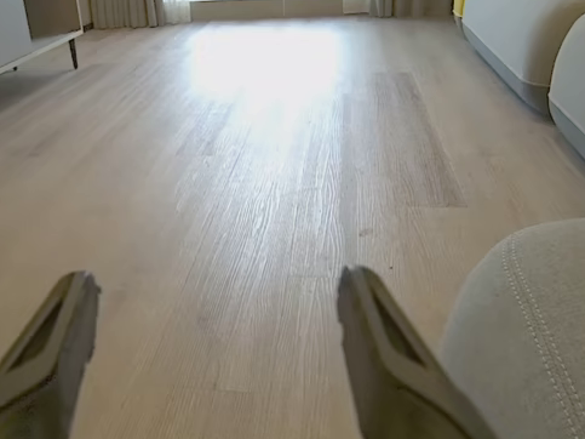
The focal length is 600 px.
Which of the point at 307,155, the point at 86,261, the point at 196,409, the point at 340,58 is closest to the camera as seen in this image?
the point at 196,409

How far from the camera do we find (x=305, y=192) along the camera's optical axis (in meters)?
1.333

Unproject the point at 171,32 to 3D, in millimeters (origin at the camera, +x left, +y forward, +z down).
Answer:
(625, 3006, -965)

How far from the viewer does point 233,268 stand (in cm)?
106.6

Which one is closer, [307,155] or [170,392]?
[170,392]

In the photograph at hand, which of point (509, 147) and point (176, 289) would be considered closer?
point (176, 289)

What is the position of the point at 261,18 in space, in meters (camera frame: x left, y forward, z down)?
(0.176, 3.273, -1.105)

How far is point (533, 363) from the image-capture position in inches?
16.36

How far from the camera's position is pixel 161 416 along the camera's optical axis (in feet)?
2.514

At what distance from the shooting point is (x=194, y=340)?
2.943ft

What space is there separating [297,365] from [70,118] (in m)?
1.327

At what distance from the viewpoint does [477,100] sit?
1.851 metres

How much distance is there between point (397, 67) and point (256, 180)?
1.067 m

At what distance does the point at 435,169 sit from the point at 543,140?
32.3 centimetres

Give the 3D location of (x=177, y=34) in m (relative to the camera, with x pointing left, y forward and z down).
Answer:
(0.580, 2.942, -0.931)

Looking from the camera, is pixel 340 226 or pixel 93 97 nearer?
pixel 340 226

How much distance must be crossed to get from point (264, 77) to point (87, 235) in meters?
1.203

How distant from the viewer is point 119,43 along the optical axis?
2.832 metres

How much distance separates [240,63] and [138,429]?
1863 millimetres

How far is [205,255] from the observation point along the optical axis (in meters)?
1.104

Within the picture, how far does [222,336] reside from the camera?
903mm

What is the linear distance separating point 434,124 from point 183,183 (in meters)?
0.717

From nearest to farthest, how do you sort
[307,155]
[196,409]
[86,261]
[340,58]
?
[196,409] → [86,261] → [307,155] → [340,58]
